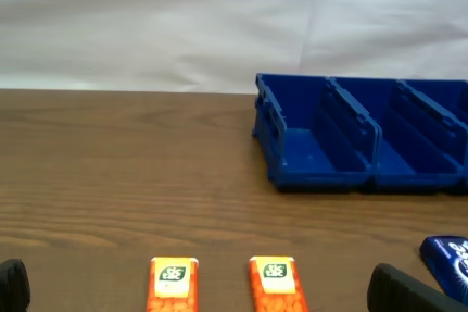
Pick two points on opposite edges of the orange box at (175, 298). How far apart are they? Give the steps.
Physical size ≈ 3.6 cm
Endpoints: (148, 298), (197, 298)
Size in the image = 197 - 148 = 49 px
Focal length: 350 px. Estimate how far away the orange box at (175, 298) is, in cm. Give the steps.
Distance = focal length · physical size / size in the image = 350 · 3.6 / 49 = 25.7 cm
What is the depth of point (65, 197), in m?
0.364
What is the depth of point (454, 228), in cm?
35.3
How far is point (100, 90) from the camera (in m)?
0.596
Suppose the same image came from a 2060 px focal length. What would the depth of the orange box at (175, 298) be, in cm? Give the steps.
Distance = focal length · physical size / size in the image = 2060 · 3.6 / 49 = 151.3 cm
